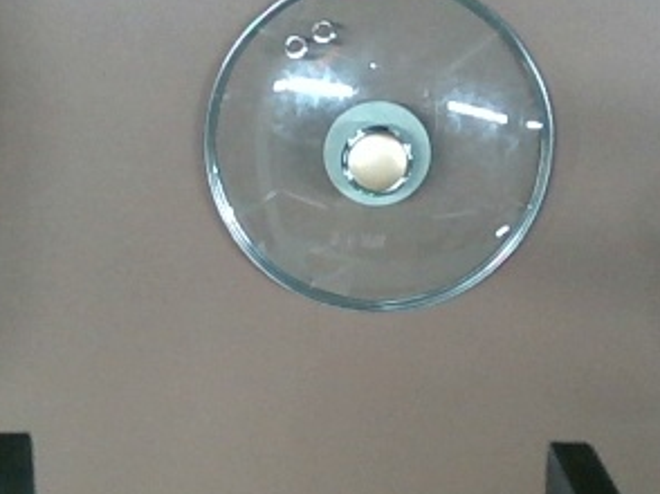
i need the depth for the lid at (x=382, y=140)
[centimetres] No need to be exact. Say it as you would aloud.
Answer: Fifty-five centimetres.
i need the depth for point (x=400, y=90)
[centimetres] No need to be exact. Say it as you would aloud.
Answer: Fifty-nine centimetres.
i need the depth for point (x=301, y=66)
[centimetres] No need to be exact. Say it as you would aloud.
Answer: Fifty-nine centimetres.
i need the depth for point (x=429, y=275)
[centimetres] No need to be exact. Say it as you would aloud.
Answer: Sixty-three centimetres.
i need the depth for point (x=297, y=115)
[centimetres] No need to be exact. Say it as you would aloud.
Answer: Sixty centimetres.
